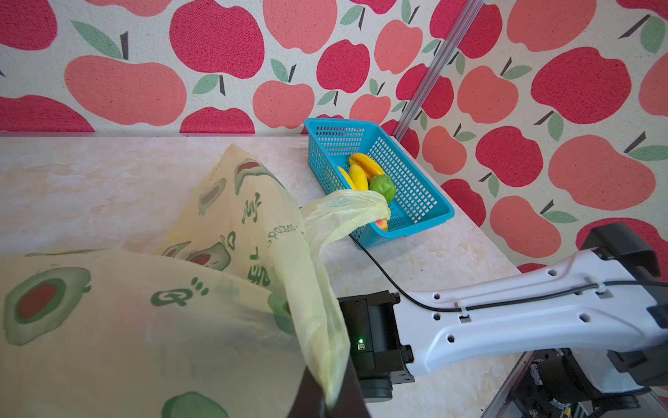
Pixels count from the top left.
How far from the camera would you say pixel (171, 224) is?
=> roughly 397 mm
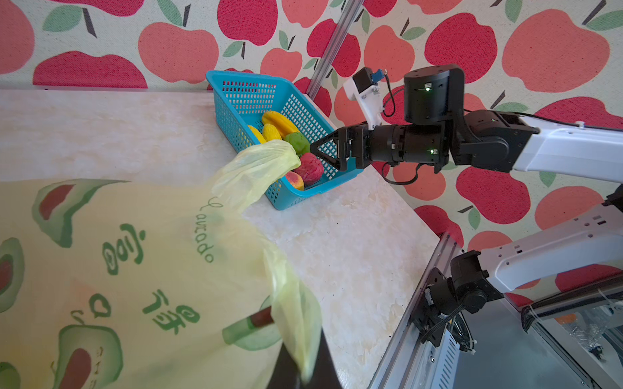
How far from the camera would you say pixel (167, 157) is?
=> roughly 423 mm
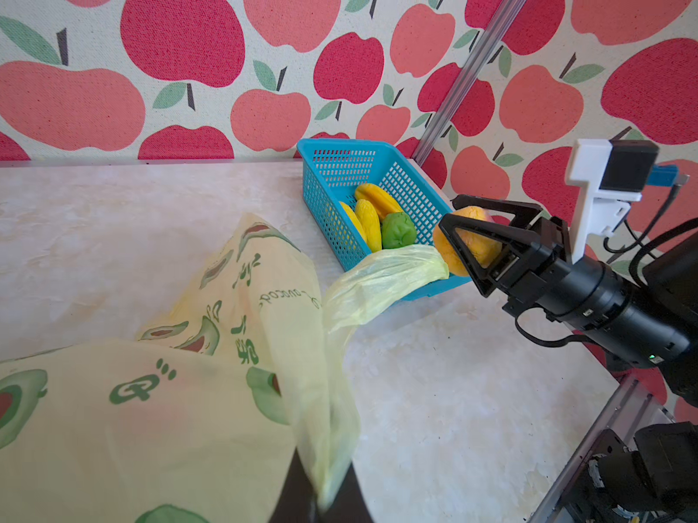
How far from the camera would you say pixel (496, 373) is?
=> roughly 532 mm
